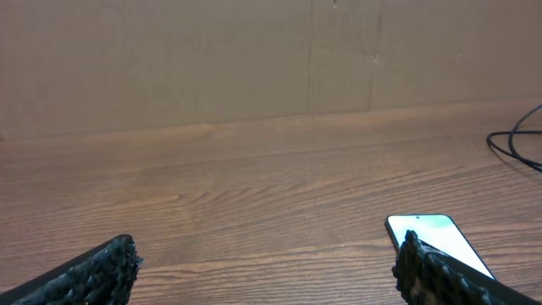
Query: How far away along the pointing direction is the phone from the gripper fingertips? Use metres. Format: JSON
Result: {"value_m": 0.170}
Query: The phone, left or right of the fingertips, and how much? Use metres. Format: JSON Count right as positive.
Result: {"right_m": 0.186}
